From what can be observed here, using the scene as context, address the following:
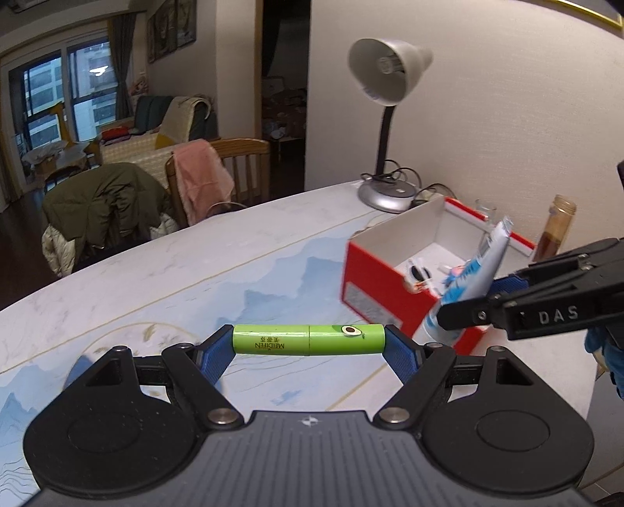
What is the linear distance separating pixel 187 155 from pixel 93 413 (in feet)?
3.650

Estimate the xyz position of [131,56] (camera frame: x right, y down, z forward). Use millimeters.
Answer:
(-2675, -3061, 2960)

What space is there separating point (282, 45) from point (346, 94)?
408.2 centimetres

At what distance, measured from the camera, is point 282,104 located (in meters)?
3.558

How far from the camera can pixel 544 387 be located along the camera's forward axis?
5.4 centimetres

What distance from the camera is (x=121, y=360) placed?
3.12 inches

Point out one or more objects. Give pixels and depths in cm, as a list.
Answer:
- pink cloth (201, 176): 106.0 cm
- table (218, 268): 49.2 cm
- silver desk lamp (384, 117): 64.7 cm
- green tube (307, 339): 14.0 cm
- green coat (105, 203): 95.7 cm
- red box (374, 280): 36.5 cm

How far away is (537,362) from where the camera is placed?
1.087 ft

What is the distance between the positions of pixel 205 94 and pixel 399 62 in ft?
6.381

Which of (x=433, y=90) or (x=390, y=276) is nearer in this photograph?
(x=390, y=276)

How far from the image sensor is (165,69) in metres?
2.466

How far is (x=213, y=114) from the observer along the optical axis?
183.1 cm

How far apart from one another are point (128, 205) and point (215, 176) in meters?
0.378

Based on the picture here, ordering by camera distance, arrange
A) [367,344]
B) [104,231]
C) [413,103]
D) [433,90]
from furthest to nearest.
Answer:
[104,231] > [413,103] > [433,90] > [367,344]

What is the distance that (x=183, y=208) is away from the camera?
1.084 meters

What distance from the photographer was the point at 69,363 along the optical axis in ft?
0.989

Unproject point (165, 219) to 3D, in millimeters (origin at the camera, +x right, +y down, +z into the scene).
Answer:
(-615, -173, 1140)

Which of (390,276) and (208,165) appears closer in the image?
(390,276)
